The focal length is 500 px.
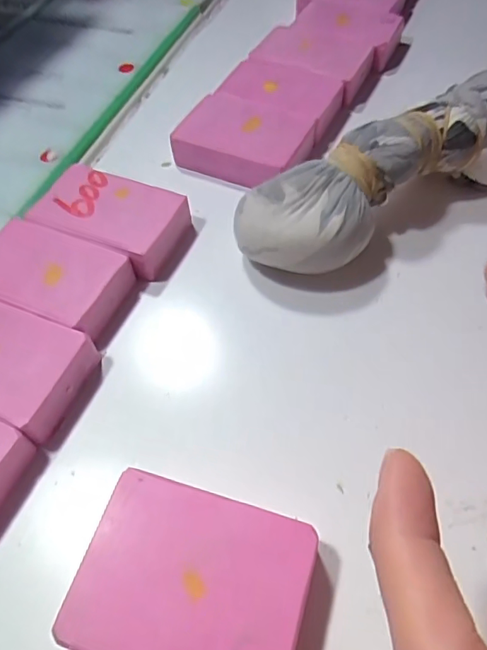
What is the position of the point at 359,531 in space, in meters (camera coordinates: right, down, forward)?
(0.041, 0.073, 0.174)

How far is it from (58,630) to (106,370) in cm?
9.9

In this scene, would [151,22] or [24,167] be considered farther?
[151,22]

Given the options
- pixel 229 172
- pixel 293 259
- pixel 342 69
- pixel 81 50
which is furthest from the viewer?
pixel 81 50

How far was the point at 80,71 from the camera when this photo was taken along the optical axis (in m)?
0.329

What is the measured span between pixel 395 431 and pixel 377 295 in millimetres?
66

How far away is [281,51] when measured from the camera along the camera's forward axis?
31.1 centimetres

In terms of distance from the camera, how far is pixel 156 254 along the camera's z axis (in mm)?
231

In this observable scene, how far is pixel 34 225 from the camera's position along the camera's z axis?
0.785 feet

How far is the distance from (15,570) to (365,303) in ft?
0.574

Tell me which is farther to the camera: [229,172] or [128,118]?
[128,118]

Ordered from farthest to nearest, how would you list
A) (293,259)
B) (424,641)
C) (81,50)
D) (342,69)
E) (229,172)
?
(81,50), (342,69), (229,172), (293,259), (424,641)

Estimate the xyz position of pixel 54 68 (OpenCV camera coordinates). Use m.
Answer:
(-0.128, -0.174, 0.336)

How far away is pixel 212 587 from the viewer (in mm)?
149

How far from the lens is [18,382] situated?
0.629 feet

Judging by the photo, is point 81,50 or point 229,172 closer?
point 229,172

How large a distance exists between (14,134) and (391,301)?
241mm

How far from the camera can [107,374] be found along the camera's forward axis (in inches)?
8.42

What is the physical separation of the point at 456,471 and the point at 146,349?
5.32 inches

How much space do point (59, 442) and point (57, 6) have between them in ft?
1.183

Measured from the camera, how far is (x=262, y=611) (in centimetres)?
14.7

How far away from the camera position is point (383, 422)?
7.69 inches

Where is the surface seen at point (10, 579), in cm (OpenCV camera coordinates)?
(-8.1, 8.8, 17.2)
